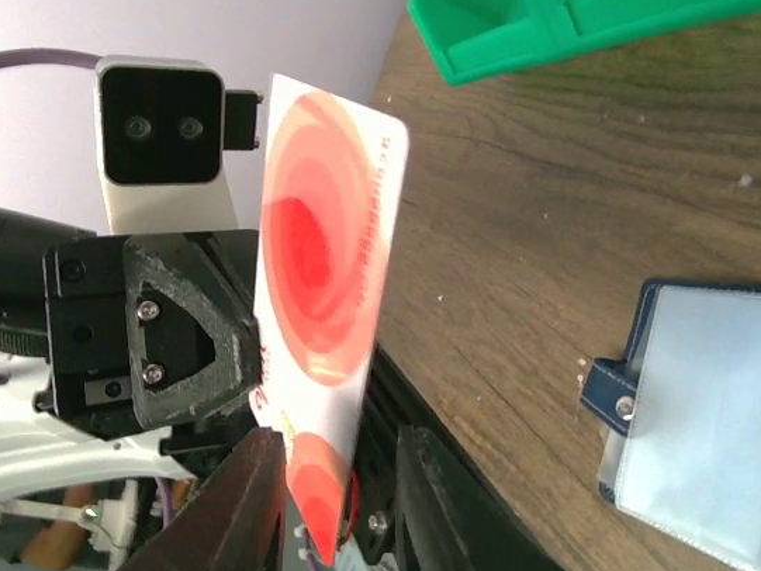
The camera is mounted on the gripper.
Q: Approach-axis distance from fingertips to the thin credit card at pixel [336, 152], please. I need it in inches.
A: approx. 0.7 in
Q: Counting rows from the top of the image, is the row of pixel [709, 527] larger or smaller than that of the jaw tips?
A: larger
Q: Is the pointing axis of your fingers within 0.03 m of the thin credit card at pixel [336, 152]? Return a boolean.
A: false
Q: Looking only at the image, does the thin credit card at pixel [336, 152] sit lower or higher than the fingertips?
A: higher
